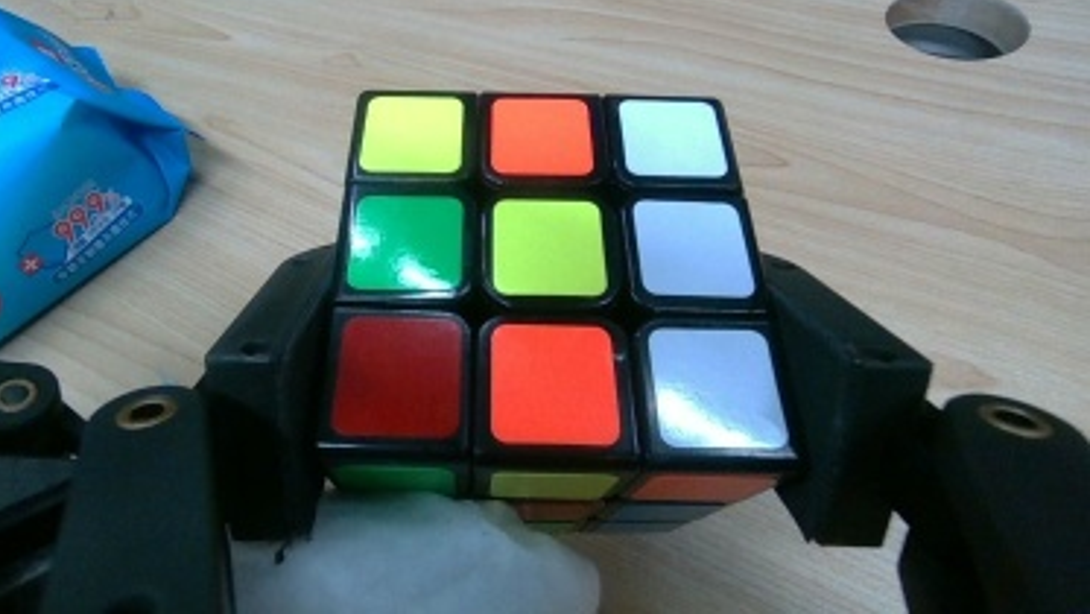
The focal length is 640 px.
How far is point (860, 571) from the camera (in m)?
0.150
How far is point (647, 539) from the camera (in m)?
0.161
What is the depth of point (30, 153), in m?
0.204
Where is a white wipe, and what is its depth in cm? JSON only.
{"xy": [416, 551], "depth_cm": 7.2}
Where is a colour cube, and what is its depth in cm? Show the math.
Location: (553, 381)
Edge pixels: (333, 309), (768, 315)
Size in the image = √((768 - 333)² + (315 - 309)²) = 435 px
Real size ≈ 4.9 cm
Depth = focal length × real size / size in the image = 640 × 4.9 / 435 = 7.2 cm
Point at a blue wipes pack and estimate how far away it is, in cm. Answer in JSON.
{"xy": [21, 162], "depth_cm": 20.3}
